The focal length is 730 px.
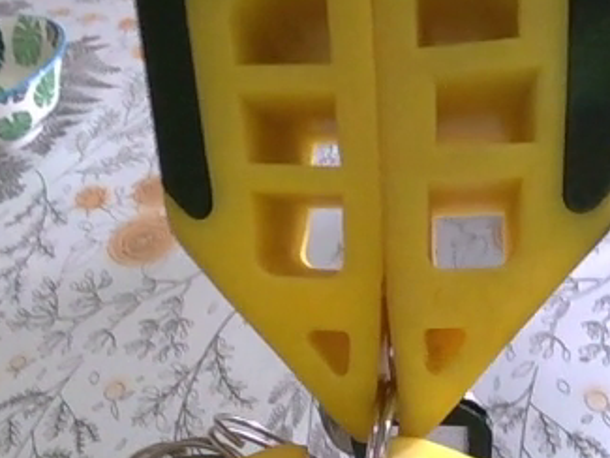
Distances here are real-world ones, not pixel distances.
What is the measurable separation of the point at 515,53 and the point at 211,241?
0.128 feet

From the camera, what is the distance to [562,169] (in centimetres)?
7.5

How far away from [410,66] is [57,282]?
1.109 feet

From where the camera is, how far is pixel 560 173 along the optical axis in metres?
0.076

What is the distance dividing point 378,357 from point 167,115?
1.44 inches

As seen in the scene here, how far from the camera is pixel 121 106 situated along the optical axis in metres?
0.501

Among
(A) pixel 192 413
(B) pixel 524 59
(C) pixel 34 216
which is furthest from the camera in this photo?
(C) pixel 34 216

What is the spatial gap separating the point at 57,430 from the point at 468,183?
0.281 m

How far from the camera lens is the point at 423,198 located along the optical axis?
79mm

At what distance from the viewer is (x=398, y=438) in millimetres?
90

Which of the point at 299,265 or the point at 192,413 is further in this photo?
the point at 192,413

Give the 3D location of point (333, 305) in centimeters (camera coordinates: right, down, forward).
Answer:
(0.3, 0.9, 8.4)

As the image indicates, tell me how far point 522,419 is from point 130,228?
22.9cm

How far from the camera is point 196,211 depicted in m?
0.084

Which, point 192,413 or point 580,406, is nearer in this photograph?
point 580,406

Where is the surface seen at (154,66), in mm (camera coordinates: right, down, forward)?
(-16, -18, 80)

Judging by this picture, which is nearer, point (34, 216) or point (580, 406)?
point (580, 406)

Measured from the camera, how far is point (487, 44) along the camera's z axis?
0.240 feet

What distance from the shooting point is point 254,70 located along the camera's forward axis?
7.8cm

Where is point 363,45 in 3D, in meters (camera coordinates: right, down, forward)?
(0.006, -0.019, 0.075)

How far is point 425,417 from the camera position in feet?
0.285

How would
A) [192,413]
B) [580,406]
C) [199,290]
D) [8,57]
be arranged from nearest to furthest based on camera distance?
1. [580,406]
2. [192,413]
3. [199,290]
4. [8,57]
